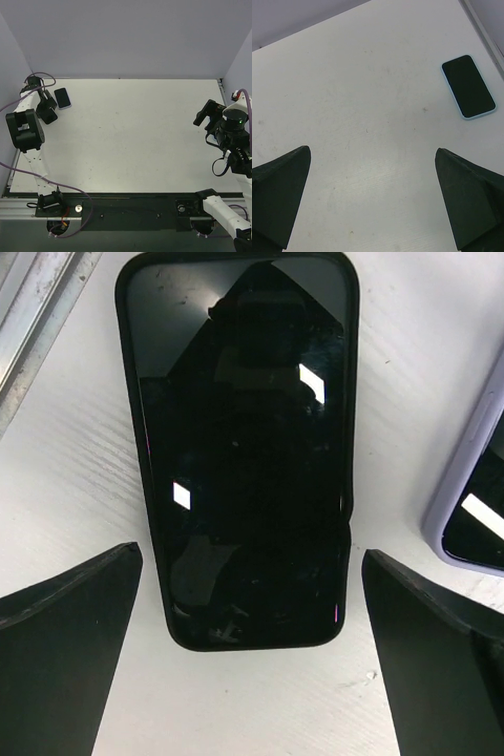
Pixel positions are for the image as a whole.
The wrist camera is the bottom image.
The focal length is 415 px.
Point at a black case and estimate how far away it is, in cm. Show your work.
Location: (242, 451)
Edges: (138, 451), (352, 451)
Apparent span = 352 - 138 = 214 px
Physical span ~ 7.5 cm
Depth = focal length * physical span / apparent span = 415 * 7.5 / 214 = 14.5 cm
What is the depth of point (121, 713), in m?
0.209
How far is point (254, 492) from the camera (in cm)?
15.1
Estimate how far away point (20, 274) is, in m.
0.134
